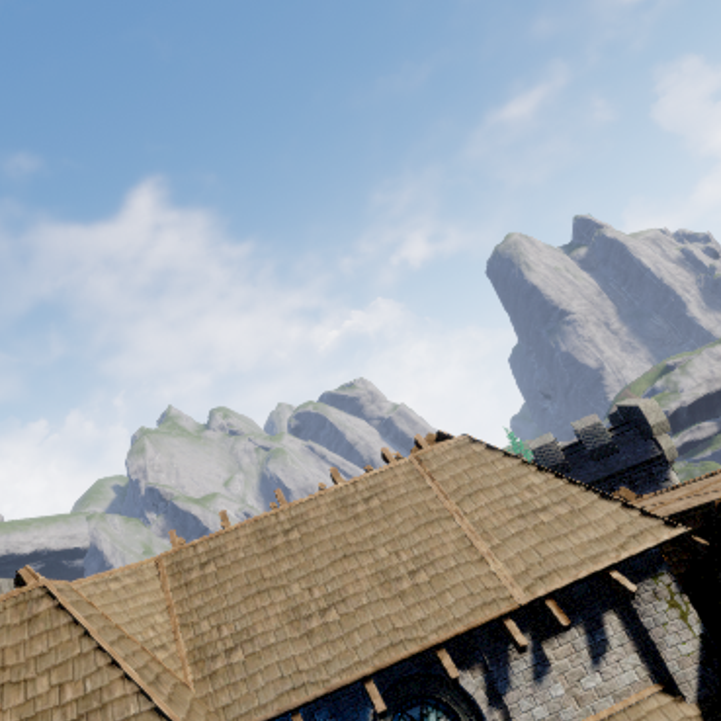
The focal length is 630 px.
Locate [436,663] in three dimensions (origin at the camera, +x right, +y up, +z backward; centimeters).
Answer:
(120, -529, -1139)

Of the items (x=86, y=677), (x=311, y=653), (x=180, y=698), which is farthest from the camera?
(x=311, y=653)

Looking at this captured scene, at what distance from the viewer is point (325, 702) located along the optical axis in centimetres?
1076

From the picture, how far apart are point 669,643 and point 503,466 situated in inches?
159

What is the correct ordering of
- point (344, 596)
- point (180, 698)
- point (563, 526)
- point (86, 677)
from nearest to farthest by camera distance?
1. point (86, 677)
2. point (180, 698)
3. point (344, 596)
4. point (563, 526)

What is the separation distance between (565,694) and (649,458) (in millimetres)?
26290

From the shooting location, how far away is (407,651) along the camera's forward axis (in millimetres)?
10969

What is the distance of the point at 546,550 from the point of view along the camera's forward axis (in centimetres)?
1243

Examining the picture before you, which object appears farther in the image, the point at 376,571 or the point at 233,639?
the point at 376,571

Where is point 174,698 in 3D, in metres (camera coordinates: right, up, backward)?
(-2.81, -5.06, -9.12)

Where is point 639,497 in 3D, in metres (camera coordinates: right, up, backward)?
(7.91, -4.05, -20.10)

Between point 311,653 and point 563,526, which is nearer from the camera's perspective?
point 311,653

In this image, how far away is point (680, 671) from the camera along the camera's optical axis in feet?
39.7

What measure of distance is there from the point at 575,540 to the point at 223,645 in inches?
266

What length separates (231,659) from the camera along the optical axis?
10.9 meters

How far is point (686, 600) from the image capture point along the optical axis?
12.6m

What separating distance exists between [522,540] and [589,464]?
83.0 ft

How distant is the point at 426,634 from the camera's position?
1127cm

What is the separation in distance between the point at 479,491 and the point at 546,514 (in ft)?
4.24

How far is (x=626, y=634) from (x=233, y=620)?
279 inches

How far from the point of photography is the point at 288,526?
13021 mm

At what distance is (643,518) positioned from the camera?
12.9m

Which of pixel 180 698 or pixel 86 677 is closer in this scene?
pixel 86 677
